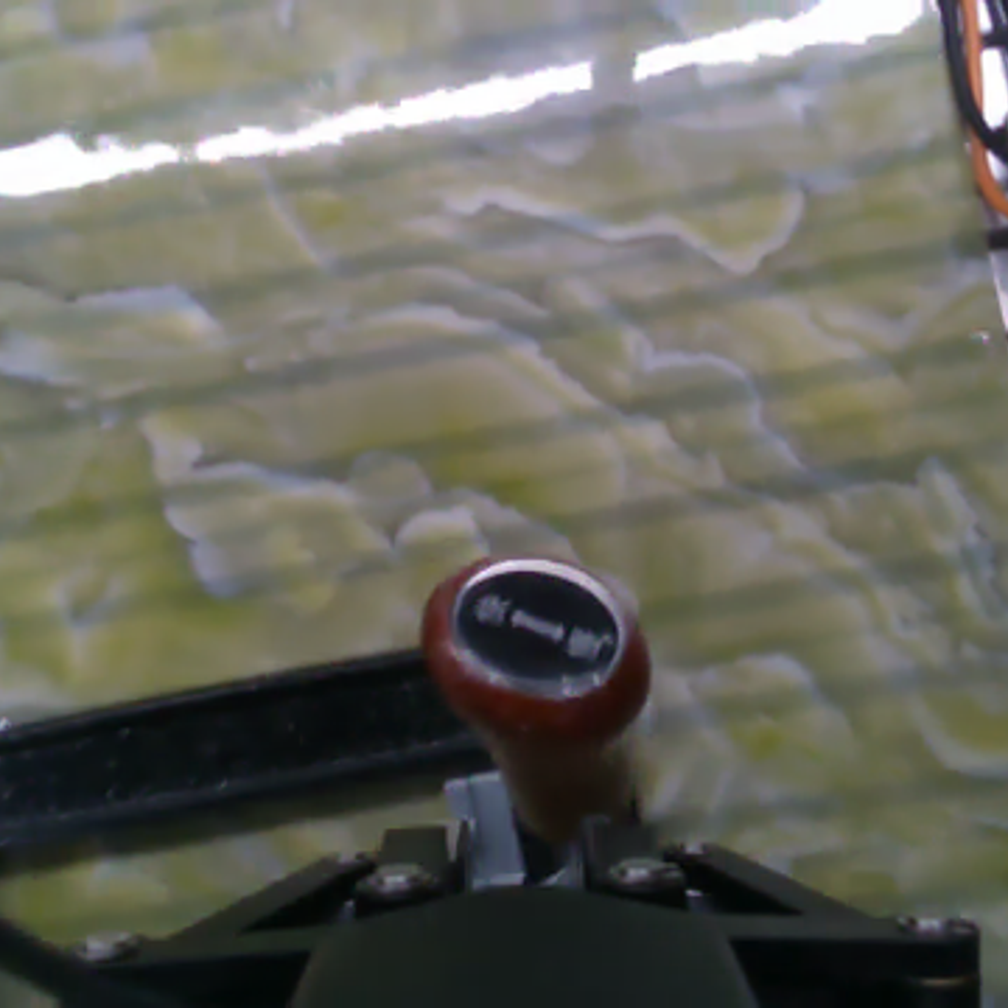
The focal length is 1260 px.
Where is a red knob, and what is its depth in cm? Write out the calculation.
Pixel: (530, 634)
Endpoints: (478, 735), (639, 633)
Size in the image = √((639 - 478)² + (735 - 633)²) = 191 px
True size ≈ 4.2 cm
Distance from the camera = focal length × true size / size in the image = 1260 × 4.2 / 191 = 27.7 cm
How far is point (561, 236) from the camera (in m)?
0.497
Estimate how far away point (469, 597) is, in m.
0.277
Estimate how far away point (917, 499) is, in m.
0.474
